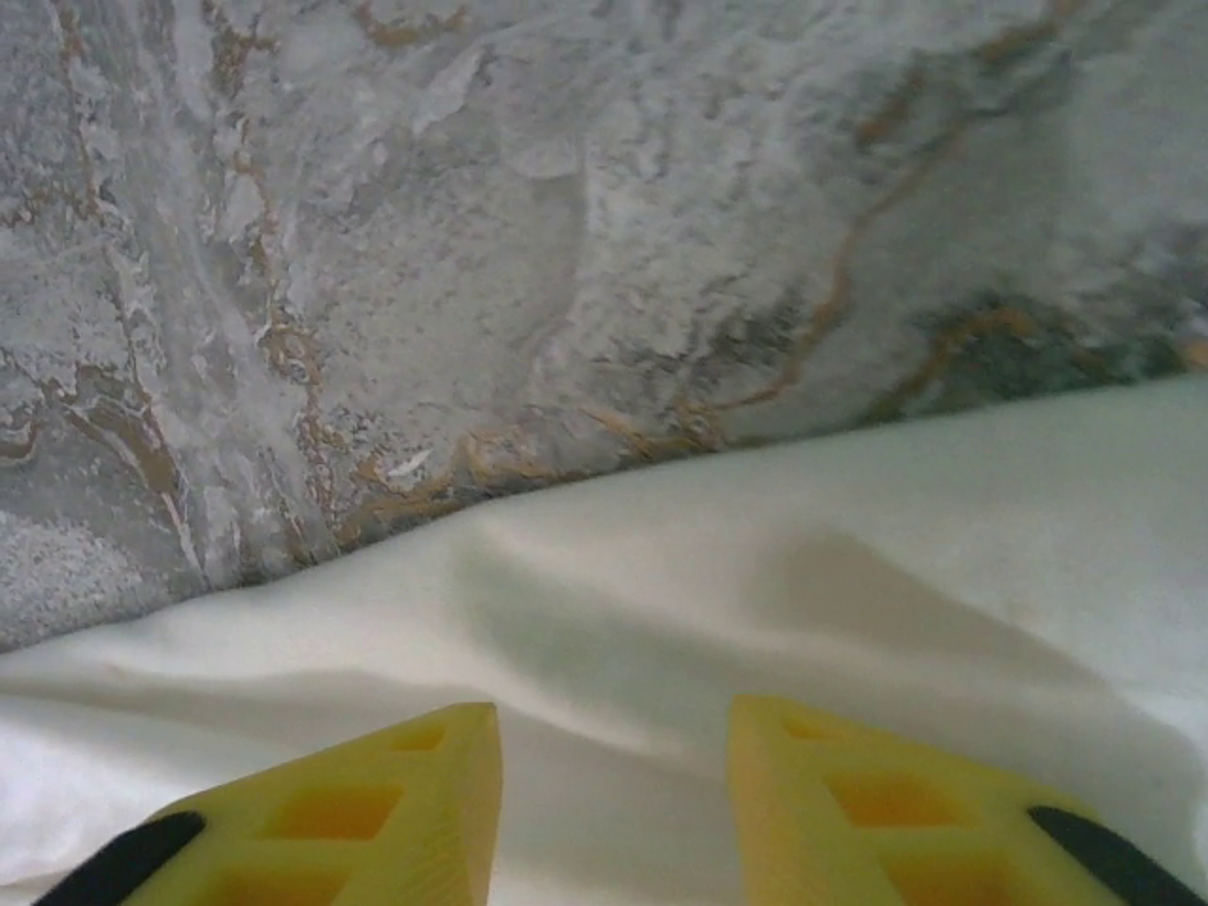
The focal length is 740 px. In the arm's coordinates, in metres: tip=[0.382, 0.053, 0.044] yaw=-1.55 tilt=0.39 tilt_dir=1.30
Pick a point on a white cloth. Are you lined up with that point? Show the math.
White cloth: at (978, 584)
Where the gripper would land: (663, 645)
Error right in the image: about 0.040 m
Error up in the image: about 0.019 m
Image right, in the arm's axes = (cos(yaw), sin(yaw)) = (cos(-1.55), sin(-1.55)) = (0.021, -1.000)
Image up, in the arm's axes = (-sin(yaw), cos(yaw)) = (1.000, 0.021)
Move = error right * image right + error up * image up = 0.040 * (0.021, -1.000) + 0.019 * (1.000, 0.021) = (0.020, -0.040) m
Target = tip + move = (0.382, 0.053) + (0.020, -0.040) = (0.402, 0.013) m
Distance to move = sqrt(0.020^2 + (-0.040)^2) = 0.045 m
Lined up (within 0.02 m)? 0.045 >= 0.02, so no
